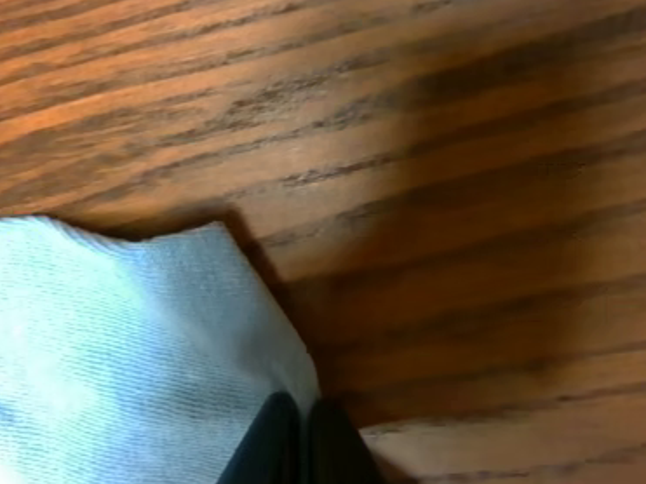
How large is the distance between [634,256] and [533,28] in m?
0.038

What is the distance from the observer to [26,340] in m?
0.100

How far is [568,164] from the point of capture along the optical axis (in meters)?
0.085

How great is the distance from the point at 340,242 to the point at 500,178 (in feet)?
0.088

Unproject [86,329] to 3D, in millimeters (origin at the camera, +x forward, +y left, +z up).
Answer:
(97, 41, -15)

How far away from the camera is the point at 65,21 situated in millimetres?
89

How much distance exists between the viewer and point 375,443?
10.2 cm

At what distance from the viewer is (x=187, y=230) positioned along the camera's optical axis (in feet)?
0.313

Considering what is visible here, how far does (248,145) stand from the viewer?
0.091m

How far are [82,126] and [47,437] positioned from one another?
0.058 meters

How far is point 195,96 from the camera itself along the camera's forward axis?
0.294 ft

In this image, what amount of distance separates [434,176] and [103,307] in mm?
59

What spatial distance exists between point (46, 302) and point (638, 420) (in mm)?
102

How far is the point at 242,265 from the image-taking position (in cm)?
9.4

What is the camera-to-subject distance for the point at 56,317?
0.098m

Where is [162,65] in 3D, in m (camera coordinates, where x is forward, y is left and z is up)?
(0.089, 0.026, 0.028)

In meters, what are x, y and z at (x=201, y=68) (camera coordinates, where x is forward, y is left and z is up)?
(0.088, 0.019, 0.028)
